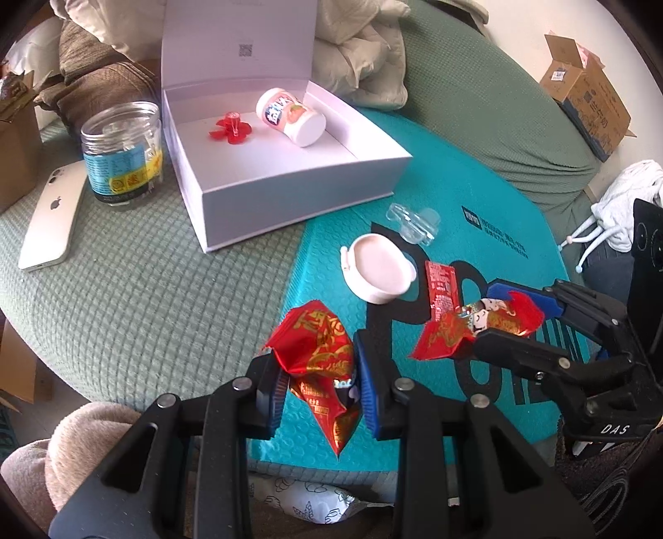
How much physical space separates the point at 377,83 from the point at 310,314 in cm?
51.5

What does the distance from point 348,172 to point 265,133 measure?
0.152 m

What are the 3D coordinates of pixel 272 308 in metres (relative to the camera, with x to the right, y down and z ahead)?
(-0.037, 0.030, 0.178)

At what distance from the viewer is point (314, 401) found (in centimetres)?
9.3

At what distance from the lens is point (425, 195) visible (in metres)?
0.330

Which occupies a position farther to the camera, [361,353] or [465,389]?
[465,389]

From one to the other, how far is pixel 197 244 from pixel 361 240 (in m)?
0.134

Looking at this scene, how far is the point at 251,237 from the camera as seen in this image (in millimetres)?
204

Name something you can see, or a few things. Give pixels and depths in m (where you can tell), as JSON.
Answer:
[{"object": "open white box", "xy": [290, 199], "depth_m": 0.197}, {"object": "white phone", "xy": [52, 216]}, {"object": "red flower toy", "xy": [230, 129], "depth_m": 0.258}, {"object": "teal mat", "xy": [332, 265], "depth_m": 0.211}, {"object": "white-capped pink bottle", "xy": [290, 116], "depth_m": 0.257}, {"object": "crumpled red snack packet", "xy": [321, 353], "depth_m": 0.094}]

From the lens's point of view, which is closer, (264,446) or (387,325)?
(264,446)

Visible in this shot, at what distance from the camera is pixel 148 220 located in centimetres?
17.9

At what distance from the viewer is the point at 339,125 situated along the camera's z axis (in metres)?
0.312

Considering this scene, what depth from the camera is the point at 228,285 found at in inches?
6.94

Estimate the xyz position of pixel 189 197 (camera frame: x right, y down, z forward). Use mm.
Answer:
(-103, -53, 171)

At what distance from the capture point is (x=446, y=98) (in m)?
0.479

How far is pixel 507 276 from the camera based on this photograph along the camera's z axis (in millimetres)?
306

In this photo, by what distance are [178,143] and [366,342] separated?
0.636 ft

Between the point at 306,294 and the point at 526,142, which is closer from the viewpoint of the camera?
the point at 306,294
